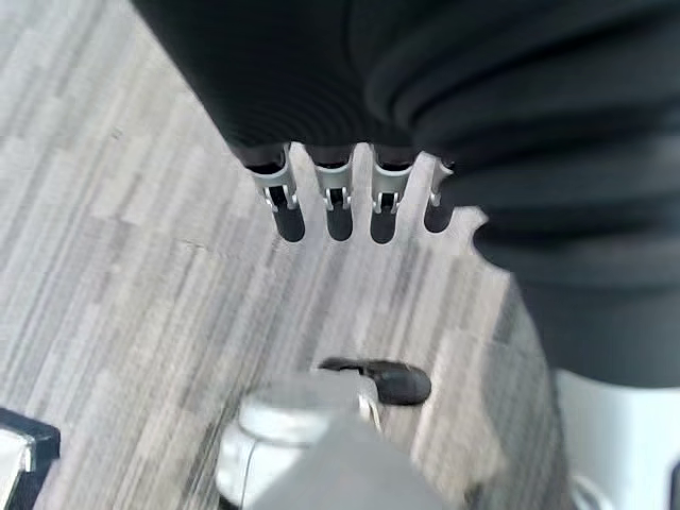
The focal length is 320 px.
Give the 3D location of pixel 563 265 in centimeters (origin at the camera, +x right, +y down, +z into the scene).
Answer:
(4.0, 0.0, 5.9)

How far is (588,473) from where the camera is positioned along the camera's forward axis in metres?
0.069

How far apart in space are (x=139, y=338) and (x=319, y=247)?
1.161 feet

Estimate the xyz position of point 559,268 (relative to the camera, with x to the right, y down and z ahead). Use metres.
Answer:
(0.039, 0.001, 0.060)

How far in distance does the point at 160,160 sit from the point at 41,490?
0.601 meters

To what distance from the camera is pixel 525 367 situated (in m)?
0.548

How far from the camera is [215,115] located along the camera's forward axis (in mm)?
83

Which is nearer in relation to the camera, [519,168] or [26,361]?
[519,168]

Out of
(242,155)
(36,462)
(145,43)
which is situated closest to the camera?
(242,155)

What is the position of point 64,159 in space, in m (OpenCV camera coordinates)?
(-0.549, -0.203, 0.620)

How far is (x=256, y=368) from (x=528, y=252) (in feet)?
1.848

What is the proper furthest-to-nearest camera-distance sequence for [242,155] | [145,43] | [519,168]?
[145,43] → [242,155] → [519,168]

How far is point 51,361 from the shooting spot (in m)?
0.561

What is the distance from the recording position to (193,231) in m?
0.596

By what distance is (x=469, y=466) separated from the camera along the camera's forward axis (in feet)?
1.727

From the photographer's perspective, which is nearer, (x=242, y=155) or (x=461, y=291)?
(x=242, y=155)

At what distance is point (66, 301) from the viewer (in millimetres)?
578

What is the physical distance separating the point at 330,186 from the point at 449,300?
47.3cm

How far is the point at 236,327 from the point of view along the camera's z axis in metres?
0.570

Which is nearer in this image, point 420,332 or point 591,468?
point 591,468

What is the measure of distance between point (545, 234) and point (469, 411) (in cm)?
56.3

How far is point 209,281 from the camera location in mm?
583

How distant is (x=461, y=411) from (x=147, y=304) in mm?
578
